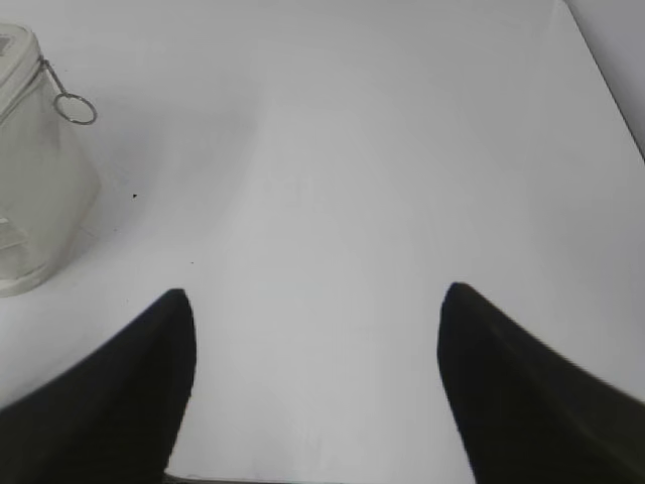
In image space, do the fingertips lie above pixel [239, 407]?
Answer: yes
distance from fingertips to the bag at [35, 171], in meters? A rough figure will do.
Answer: 0.28 metres
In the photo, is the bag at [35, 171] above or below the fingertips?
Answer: above
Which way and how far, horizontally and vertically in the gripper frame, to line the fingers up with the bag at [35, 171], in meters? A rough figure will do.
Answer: left 0.18 metres, down 0.03 metres
